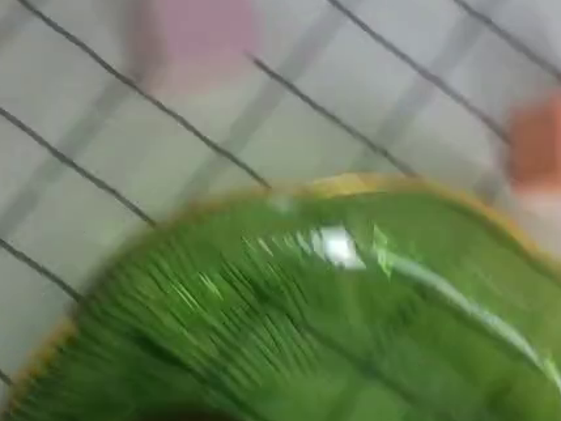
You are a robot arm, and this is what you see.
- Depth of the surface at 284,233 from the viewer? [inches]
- About 16in.
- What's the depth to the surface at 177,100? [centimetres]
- Somewhere near 44cm.
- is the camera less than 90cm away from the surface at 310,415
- Yes
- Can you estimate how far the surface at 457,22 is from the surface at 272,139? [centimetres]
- 10cm or so.
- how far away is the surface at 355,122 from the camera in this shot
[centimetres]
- 46cm from the camera.
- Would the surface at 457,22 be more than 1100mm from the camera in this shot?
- No
